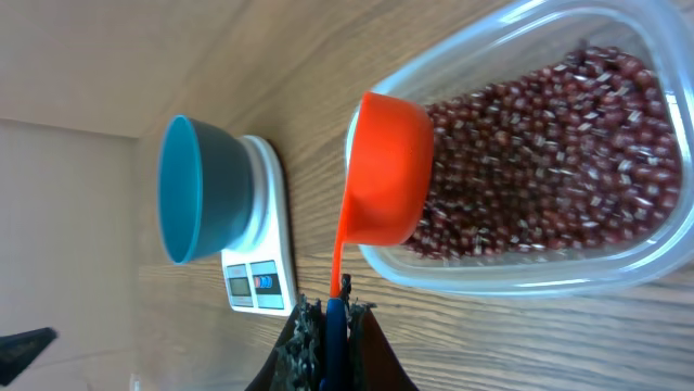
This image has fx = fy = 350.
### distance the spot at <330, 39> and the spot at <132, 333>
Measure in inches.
About 42 in.

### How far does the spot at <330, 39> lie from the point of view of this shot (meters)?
I'd estimate 0.36 m.

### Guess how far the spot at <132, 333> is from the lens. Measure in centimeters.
I'd estimate 103 cm.

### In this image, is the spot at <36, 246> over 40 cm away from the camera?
yes

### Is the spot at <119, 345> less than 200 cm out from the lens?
yes

